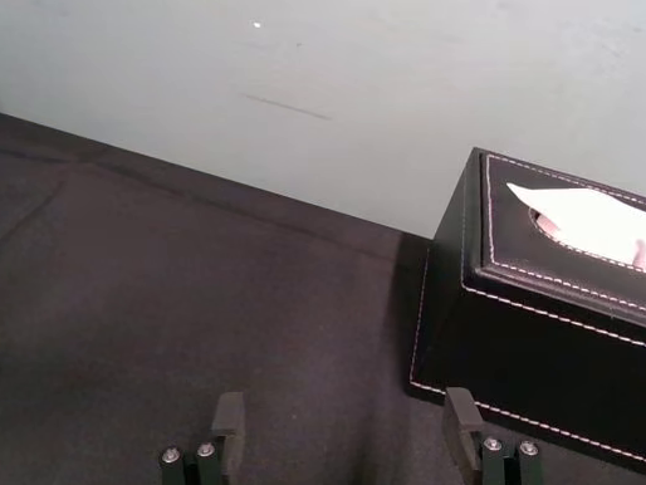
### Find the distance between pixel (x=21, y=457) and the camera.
Roughly 0.206 m.

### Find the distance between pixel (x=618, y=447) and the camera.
Roughly 0.257 m.

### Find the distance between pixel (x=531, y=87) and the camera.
Roughly 0.547 m.

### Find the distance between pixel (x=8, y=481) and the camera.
Roughly 0.198 m.

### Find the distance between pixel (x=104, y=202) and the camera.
Roughly 0.345 m.

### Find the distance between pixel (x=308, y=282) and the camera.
Roughly 0.325 m.

